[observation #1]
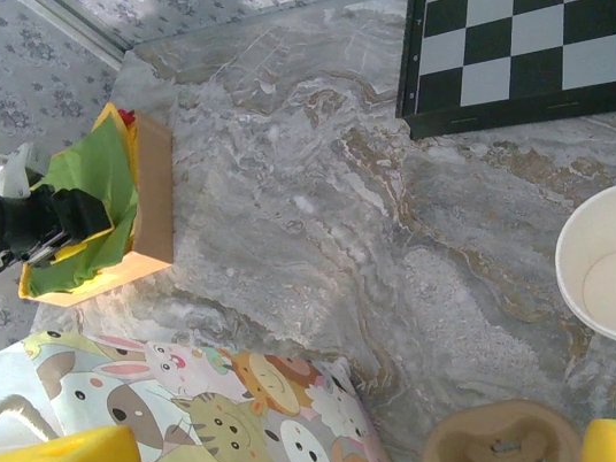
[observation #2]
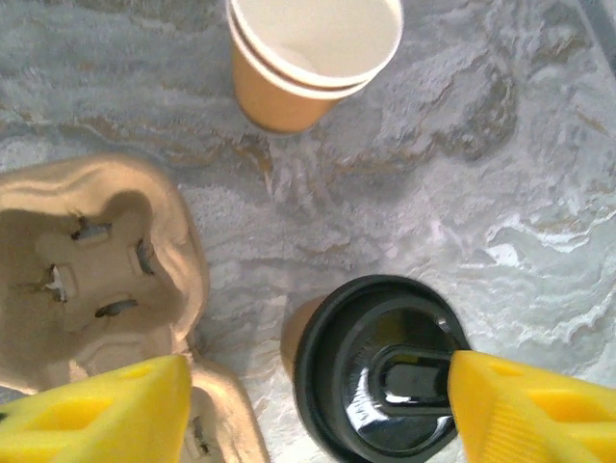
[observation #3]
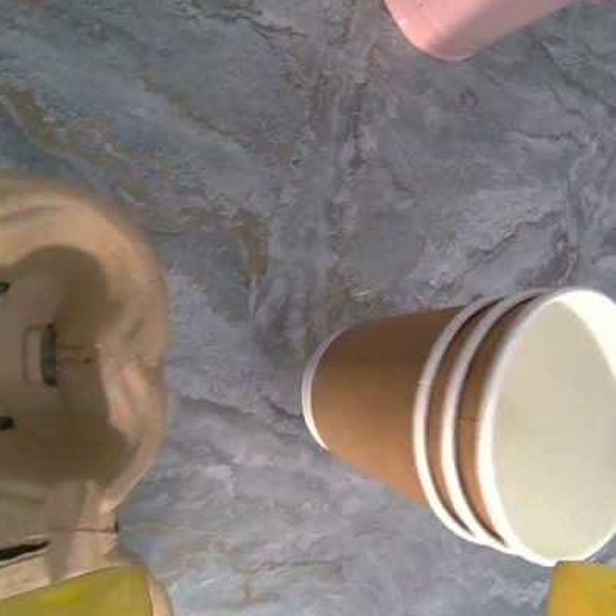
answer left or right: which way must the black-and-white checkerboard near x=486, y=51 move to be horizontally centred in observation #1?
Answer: Left.
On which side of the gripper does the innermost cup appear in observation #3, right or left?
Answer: Right.
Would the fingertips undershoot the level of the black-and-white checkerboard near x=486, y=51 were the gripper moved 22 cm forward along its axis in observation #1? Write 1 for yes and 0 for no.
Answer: 1
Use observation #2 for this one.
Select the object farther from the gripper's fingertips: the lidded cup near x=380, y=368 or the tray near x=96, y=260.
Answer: The tray.
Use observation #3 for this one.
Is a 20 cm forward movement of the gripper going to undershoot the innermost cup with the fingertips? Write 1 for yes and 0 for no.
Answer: 0
